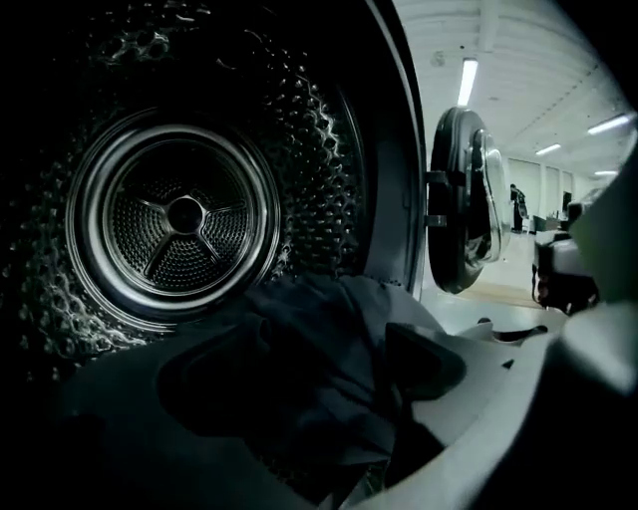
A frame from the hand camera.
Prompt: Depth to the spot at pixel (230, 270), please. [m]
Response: About 0.430 meters.

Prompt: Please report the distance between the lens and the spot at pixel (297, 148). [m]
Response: About 0.358 meters.

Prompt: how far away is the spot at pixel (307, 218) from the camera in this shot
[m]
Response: About 0.445 meters.

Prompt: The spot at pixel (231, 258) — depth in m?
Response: About 0.431 meters.

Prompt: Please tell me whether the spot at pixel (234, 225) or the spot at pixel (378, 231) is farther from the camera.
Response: The spot at pixel (234, 225).

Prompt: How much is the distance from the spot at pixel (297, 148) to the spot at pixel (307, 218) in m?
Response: About 0.201 meters.

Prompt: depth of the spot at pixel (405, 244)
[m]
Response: About 0.216 meters.

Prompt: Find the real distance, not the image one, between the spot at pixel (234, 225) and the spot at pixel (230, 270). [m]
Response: About 0.141 meters.

